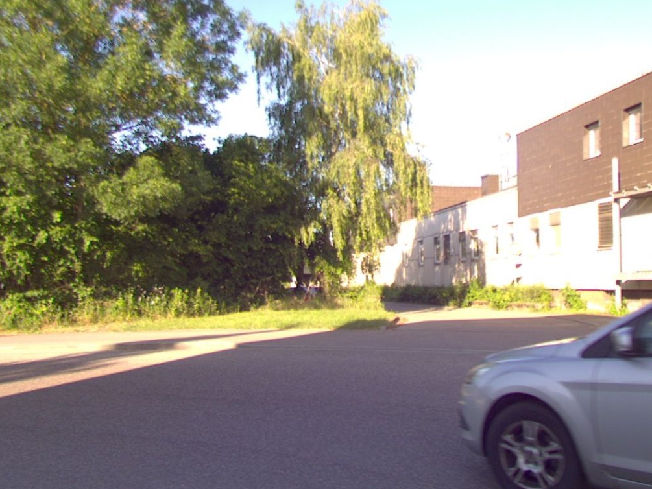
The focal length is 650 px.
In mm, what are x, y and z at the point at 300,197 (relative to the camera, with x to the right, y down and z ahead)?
(-953, -1744, 25069)

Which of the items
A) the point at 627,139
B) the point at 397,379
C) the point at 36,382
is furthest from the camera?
the point at 627,139

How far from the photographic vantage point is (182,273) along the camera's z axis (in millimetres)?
22766

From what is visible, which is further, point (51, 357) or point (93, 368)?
point (51, 357)

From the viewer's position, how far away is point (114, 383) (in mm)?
9169

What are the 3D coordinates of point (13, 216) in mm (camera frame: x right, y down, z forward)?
(-7918, -652, 17274)

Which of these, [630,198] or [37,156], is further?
[630,198]

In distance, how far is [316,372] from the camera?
9.31 metres

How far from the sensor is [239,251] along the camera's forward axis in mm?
23676

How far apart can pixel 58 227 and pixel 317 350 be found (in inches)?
406

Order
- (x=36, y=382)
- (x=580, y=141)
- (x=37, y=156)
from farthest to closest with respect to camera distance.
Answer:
(x=580, y=141) → (x=37, y=156) → (x=36, y=382)

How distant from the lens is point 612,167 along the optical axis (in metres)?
20.8

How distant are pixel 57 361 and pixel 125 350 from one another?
1411mm

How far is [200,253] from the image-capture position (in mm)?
22032

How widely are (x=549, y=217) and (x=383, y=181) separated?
7.49 metres

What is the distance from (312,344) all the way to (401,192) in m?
12.5

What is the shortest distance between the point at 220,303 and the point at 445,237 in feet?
59.6

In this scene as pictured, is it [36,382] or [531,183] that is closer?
[36,382]

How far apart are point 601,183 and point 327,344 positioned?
14.1 metres

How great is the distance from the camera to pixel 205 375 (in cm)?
945

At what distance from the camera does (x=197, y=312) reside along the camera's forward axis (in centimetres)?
2202

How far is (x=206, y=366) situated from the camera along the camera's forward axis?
10.5m

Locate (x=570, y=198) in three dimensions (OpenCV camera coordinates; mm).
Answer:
(9477, -1759, 24508)
